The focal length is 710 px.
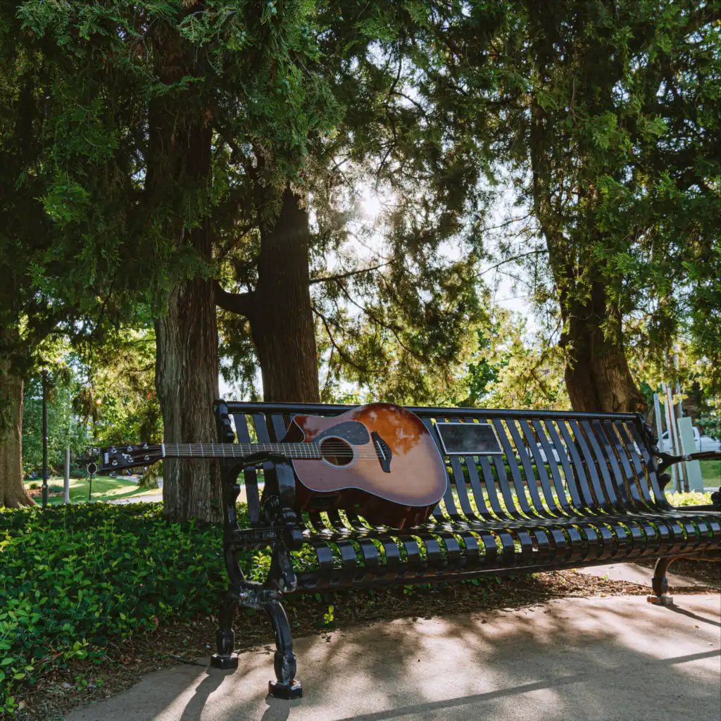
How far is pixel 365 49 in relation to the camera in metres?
6.16

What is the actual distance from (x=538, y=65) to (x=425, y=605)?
16.4ft

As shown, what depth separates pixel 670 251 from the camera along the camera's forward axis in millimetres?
6137

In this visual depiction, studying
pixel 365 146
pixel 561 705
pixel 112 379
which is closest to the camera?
pixel 561 705

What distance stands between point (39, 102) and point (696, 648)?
575 centimetres

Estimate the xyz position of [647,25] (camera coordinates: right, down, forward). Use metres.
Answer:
(2.34, -2.73, 5.75)

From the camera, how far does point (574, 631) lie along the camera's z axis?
12.8 ft

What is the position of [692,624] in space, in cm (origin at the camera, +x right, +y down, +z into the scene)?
(190, 151, 405)

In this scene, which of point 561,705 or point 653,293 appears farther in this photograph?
point 653,293

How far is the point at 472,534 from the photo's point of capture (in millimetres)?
3143

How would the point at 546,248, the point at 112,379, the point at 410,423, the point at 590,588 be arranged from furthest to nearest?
1. the point at 112,379
2. the point at 546,248
3. the point at 590,588
4. the point at 410,423

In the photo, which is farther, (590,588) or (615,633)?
(590,588)

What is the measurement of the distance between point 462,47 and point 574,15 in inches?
40.4

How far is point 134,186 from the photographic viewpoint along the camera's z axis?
524cm

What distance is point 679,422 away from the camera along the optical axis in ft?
40.7

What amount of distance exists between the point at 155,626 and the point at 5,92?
4.47 m

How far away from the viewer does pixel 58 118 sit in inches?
150

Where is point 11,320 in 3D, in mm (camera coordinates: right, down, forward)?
(-2768, -321, 5598)

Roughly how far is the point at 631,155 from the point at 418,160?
197 centimetres

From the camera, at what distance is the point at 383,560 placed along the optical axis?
2834mm

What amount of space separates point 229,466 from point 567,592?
306 centimetres

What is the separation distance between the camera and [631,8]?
574cm

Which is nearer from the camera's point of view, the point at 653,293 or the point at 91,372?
the point at 653,293
